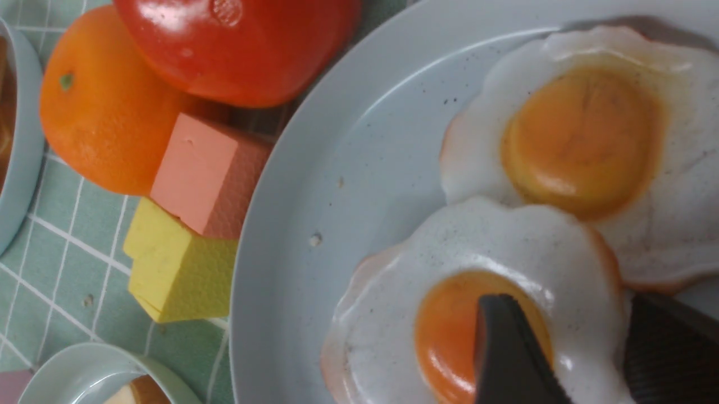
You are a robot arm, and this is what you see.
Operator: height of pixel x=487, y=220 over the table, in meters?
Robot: 0.023
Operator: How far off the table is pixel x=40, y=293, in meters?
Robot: 0.000
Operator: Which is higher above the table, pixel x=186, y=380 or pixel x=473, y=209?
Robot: pixel x=473, y=209
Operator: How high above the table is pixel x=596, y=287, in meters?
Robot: 0.025
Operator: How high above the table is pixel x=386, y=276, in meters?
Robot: 0.026
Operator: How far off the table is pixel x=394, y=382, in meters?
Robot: 0.026
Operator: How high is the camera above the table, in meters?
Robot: 0.148
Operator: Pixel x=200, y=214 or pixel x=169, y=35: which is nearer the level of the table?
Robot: pixel x=200, y=214
